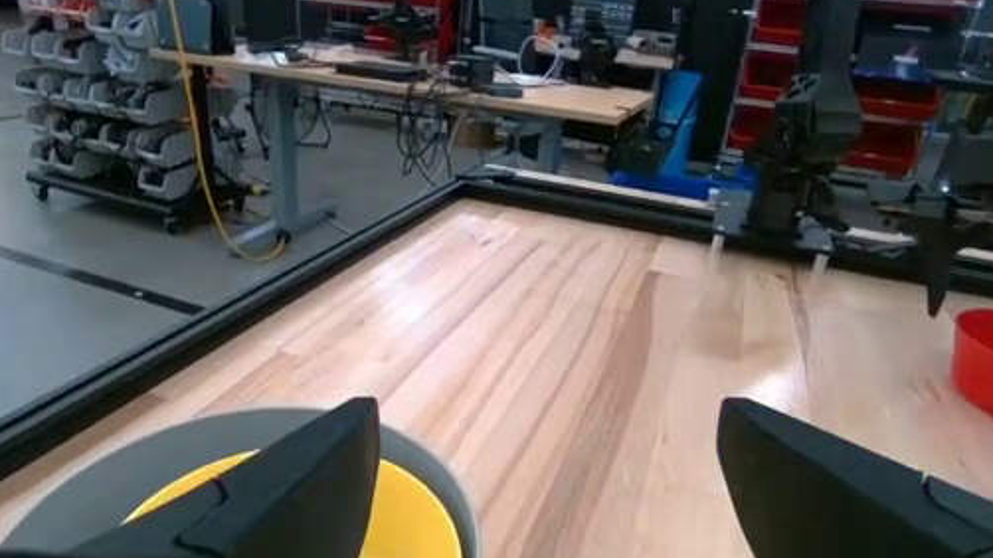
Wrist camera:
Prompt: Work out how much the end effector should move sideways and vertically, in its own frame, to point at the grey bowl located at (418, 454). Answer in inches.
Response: left 1.7 inches, down 3.5 inches

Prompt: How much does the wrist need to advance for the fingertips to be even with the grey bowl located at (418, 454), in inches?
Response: 5.3 inches

